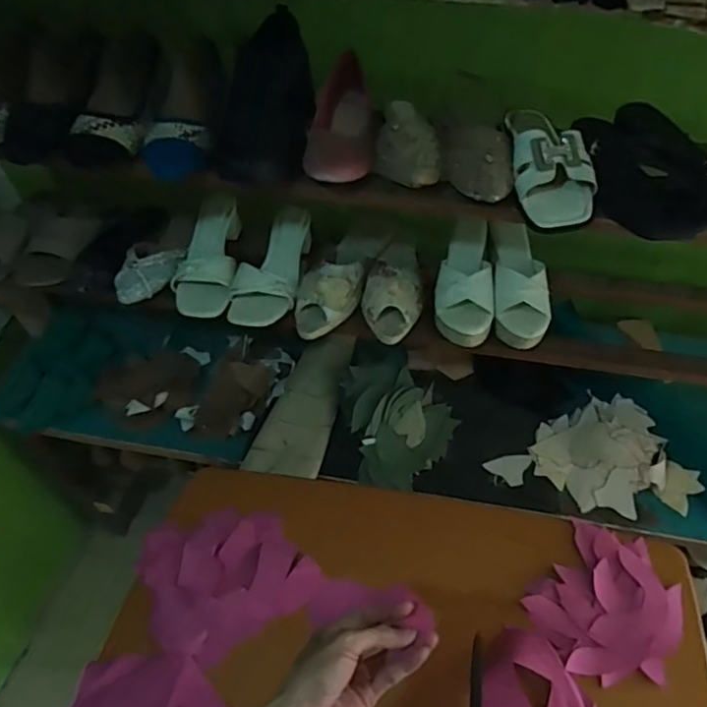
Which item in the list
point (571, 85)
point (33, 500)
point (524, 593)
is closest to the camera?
point (524, 593)

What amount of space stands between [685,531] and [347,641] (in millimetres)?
693

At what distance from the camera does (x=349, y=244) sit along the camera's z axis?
0.94 metres

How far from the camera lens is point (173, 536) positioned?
786mm

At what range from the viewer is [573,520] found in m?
0.80

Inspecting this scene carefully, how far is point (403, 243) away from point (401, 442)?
32.9 centimetres

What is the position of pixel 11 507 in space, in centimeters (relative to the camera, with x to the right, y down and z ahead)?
(-62.0, 28.2, 107.5)

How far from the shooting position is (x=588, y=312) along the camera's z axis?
3.845 feet

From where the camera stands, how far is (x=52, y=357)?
1130 mm

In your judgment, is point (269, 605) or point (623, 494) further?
point (623, 494)

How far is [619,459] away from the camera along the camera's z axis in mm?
914

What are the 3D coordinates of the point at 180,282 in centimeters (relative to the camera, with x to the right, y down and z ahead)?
(-25.3, -10.3, 87.5)

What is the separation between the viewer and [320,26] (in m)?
0.78

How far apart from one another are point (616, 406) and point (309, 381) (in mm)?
521

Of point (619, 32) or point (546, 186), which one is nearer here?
point (546, 186)

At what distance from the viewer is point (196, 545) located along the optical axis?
78.2cm

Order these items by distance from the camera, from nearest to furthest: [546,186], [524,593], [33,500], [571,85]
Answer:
[546,186] → [524,593] → [571,85] → [33,500]

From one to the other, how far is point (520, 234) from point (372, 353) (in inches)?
15.16

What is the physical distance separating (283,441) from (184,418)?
20.2cm

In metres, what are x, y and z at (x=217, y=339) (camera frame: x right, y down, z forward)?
(-0.257, -0.025, 1.129)

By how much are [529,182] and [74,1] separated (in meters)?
0.60

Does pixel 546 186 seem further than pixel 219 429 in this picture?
No

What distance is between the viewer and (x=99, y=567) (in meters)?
1.46
